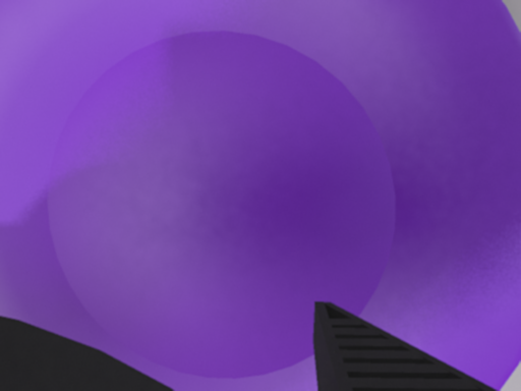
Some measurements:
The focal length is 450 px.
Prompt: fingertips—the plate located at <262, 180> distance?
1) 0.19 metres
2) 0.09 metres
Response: 2) 0.09 metres

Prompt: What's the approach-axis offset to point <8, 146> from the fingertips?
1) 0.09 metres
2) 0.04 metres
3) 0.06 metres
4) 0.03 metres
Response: 1) 0.09 metres

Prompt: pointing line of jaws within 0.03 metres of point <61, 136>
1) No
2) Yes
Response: 1) No

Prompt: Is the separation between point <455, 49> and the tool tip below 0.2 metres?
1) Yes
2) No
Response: 1) Yes

